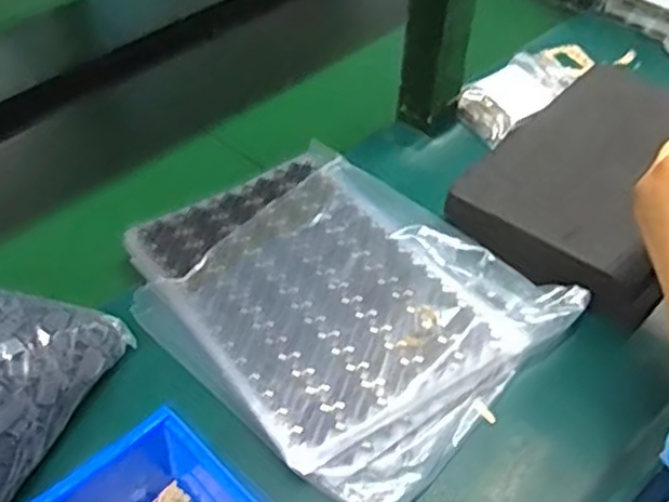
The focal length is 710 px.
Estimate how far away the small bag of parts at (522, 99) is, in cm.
70.2
